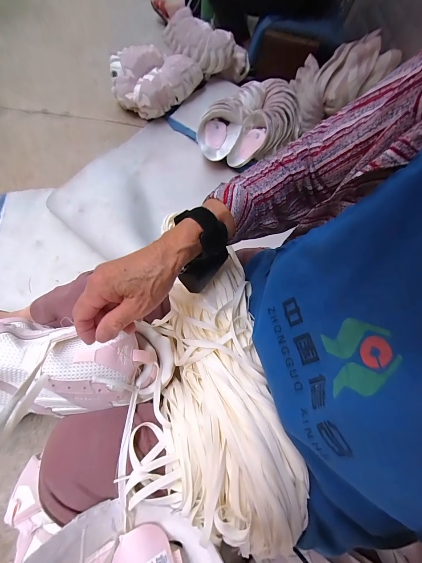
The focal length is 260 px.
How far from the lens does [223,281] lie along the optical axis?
1.189ft

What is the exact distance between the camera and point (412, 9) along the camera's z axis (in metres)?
0.89

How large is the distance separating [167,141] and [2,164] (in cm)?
68.8

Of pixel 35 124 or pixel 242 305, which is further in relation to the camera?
pixel 35 124

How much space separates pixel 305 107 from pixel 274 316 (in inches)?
44.15

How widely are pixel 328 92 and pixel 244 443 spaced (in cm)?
127.2

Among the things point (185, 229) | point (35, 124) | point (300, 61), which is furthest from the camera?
point (300, 61)

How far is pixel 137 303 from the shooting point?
0.814 feet

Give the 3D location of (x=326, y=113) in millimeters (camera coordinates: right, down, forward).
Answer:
(500, -726, 1127)

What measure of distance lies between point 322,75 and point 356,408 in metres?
1.25

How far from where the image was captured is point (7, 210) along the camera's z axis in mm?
900

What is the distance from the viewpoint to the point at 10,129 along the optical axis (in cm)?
112.3

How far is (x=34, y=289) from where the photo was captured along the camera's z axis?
76.6cm

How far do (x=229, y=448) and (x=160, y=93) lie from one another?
1320 millimetres

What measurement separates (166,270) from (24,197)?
0.96m

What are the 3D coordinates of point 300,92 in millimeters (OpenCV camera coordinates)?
(360, -763, 1051)

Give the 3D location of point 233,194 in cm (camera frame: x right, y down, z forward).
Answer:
(2.4, -9.4, 28.2)

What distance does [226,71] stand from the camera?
50.33 inches

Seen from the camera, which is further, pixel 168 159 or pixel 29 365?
pixel 168 159

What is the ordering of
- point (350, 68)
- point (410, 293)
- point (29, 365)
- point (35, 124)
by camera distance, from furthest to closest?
point (35, 124) > point (350, 68) > point (29, 365) > point (410, 293)

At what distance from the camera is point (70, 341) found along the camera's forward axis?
320 millimetres

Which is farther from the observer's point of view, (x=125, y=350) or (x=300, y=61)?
(x=300, y=61)

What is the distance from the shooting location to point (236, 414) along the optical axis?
0.925 feet
